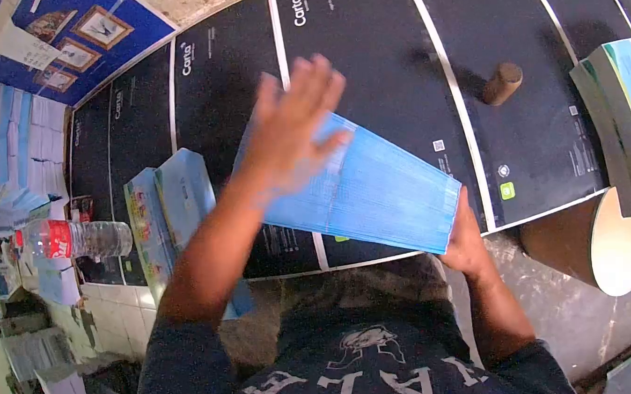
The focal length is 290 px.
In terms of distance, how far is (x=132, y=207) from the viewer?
53.8cm

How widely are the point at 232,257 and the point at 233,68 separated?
1.305 feet

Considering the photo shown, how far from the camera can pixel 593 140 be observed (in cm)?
33.0

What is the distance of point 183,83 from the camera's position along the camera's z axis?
1.881 ft

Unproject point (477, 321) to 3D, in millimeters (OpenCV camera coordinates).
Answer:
(236, 193, 354)

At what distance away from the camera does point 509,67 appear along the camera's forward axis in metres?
0.295

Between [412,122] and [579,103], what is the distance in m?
0.340

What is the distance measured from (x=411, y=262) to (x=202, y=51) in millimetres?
627

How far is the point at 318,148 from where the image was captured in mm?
323

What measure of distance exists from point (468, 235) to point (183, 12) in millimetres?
750

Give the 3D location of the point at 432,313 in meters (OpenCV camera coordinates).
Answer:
(0.195, 0.205, 0.438)

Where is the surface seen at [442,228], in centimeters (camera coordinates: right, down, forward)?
(15.3, 4.1, 32.4)

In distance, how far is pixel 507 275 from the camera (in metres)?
1.047

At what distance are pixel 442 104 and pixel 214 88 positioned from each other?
44.6 cm

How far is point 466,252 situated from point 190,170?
460 mm

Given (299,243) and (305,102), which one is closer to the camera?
(305,102)

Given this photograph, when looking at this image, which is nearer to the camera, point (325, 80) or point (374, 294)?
point (325, 80)

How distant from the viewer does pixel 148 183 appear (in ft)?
1.703

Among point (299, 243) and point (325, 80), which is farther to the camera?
point (299, 243)

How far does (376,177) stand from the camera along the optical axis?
0.348 meters

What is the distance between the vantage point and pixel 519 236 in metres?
1.019
